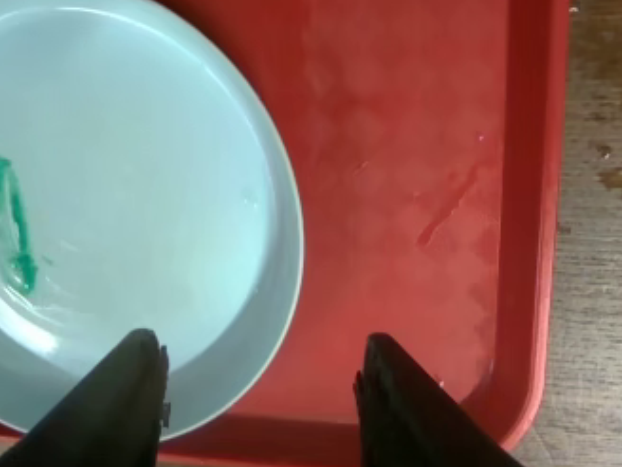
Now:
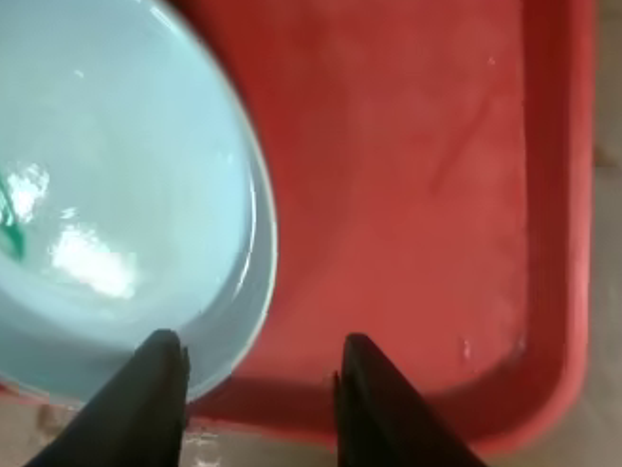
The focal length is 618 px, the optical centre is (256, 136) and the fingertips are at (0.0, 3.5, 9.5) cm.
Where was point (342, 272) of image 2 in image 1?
[341, 314]
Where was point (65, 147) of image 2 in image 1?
[91, 189]
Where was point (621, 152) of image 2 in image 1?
[570, 218]
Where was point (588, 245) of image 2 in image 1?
[548, 290]
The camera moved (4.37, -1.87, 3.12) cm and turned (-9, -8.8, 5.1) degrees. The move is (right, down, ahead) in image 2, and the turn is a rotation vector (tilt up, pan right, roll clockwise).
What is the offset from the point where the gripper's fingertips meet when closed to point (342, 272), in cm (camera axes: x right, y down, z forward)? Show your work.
Same point in image 1: (341, 314)
Lens distortion: small
Without the rotation = (341, 314) rotated by (9, 8.8, -5.1) degrees = (448, 204)
Disparity in x = 448 - 342 = 106 px
Pixels from centre = 448 - 256 = 192 px
Depth = (focal length * move right - pixels from centre * move ahead) / disparity = (618 * 4.37 - 192 * 3.12) / 106 = (2700.66 - 599.04) / 106 = 2101.62 / 106 = 19.8 cm
Right of the camera = (x - centre x) * depth / focal length = (342 - 256) * 19.8 / 618 = 2.8 cm
Down from the camera = (y - centre y) * depth / focal length = (272 - 136) * 19.8 / 618 = 4.4 cm
Offset = (right, down, depth) - fingertips = (2.8, 4.4, 19.8) - (0.0, 3.5, 9.5) = (2.8, 0.9, 10.3) cm
Is that point where the fingertips would close? no
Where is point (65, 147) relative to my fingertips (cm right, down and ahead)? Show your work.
Same point in image 1: (91, 189)
Lens distortion: small
Without the rotation = (91, 189) rotated by (9, 8.8, -5.1) degrees = (191, 101)
Disparity in x = 191 - 65 = 126 px
Pixels from centre = 191 - 256 = -65 px
Depth = (focal length * move right - pixels from centre * move ahead) / disparity = (618 * 4.37 - (-65) * 3.12) / 126 = (2700.66 - (-202.8)) / 126 = 2903.46 / 126 = 23.0 cm
Right of the camera = (x - centre x) * depth / focal length = (65 - 256) * 23.0 / 618 = -7.1 cm
Down from the camera = (y - centre y) * depth / focal length = (147 - 136) * 23.0 / 618 = 0.4 cm
Offset = (right, down, depth) - fingertips = (-7.1, 0.4, 23.0) - (0.0, 3.5, 9.5) = (-7.1, -3.1, 13.5) cm
Is that point where the fingertips would close? no
